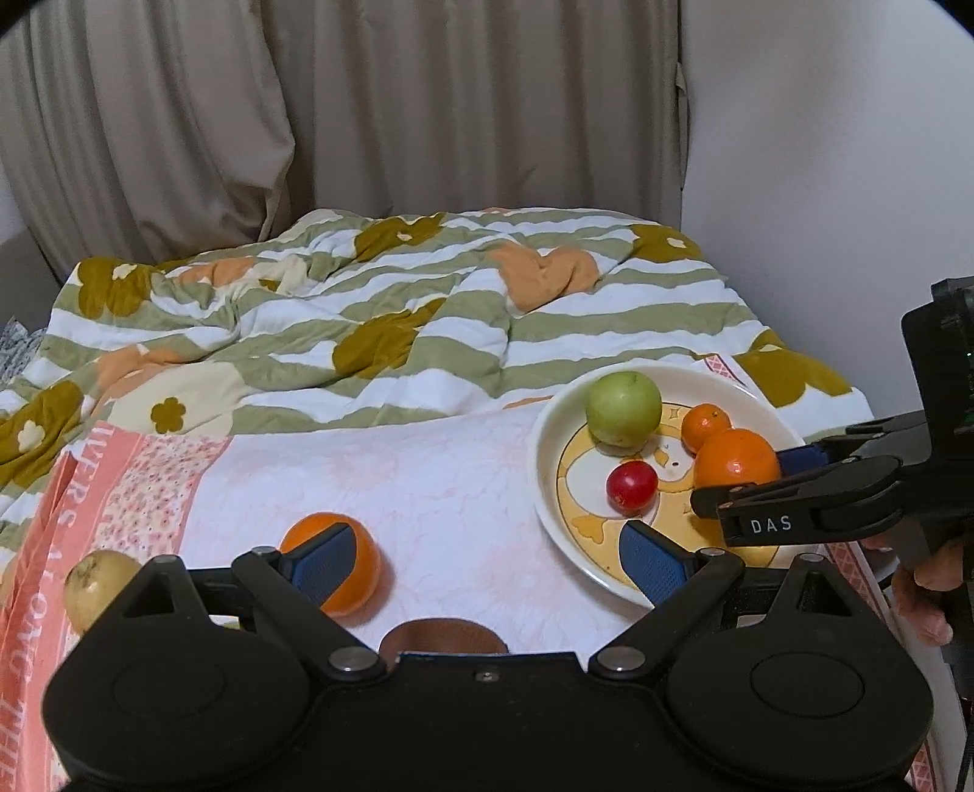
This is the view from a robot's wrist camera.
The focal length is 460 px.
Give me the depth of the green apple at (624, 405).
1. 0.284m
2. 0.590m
1
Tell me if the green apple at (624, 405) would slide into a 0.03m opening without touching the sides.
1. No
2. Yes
1
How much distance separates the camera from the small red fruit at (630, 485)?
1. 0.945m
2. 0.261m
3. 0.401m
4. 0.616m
2
